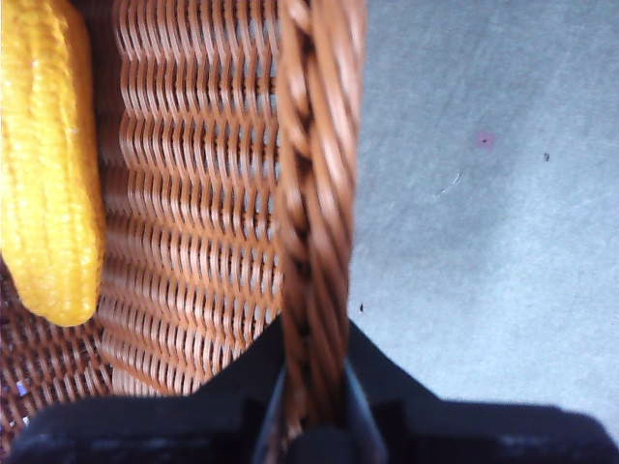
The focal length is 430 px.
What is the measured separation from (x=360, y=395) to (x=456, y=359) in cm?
24.5

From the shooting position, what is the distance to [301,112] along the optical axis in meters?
0.083

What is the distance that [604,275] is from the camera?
0.899ft

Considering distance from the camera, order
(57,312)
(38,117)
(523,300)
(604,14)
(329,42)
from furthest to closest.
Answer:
1. (523,300)
2. (604,14)
3. (57,312)
4. (38,117)
5. (329,42)

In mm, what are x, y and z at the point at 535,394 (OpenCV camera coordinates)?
(148, 111, 297)

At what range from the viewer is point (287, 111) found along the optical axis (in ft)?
0.274

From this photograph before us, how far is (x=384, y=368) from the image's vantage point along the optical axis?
0.301 feet

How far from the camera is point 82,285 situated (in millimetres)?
209

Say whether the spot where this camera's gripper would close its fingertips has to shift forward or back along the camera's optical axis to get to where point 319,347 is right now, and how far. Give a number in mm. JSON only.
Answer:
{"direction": "back", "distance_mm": 42}

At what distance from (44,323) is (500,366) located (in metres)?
0.279

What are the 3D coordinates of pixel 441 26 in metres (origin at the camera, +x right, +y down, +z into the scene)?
(0.073, -0.121, 0.258)

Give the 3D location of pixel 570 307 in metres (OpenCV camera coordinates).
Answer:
(0.162, 0.050, 0.281)

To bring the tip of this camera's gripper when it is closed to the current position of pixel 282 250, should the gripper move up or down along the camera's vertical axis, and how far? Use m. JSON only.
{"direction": "up", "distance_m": 0.022}

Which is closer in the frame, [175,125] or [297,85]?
[297,85]

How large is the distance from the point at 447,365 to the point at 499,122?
6.49 inches

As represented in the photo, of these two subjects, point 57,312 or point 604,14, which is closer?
point 57,312

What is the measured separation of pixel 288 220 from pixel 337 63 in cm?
3.1

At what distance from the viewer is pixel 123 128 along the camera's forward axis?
0.199 metres

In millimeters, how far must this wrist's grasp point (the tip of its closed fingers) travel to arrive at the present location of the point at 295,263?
48

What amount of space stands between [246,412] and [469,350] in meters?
0.271

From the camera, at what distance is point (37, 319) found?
9.04 inches

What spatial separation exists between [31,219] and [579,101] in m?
0.295

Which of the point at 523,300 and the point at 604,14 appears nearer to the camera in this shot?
the point at 604,14

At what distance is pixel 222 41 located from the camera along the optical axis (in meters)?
0.168

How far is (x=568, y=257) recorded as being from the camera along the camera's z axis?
0.275 metres

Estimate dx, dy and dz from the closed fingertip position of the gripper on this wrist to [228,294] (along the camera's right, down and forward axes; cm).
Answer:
(-3.8, 0.2, 5.4)

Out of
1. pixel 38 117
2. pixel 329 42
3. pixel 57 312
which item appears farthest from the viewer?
pixel 57 312
